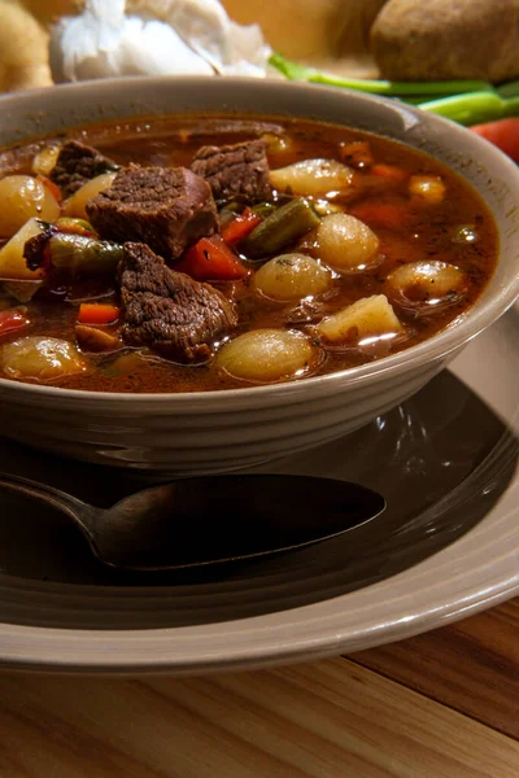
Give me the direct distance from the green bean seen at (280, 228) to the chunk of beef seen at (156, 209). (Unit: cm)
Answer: 3.2 centimeters
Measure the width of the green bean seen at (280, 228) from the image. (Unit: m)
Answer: 0.008 meters
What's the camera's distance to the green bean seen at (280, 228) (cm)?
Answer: 31.3 centimeters
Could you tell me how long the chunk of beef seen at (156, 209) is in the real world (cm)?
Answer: 3.0 centimeters
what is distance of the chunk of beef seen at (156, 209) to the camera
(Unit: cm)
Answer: 29.9 centimeters
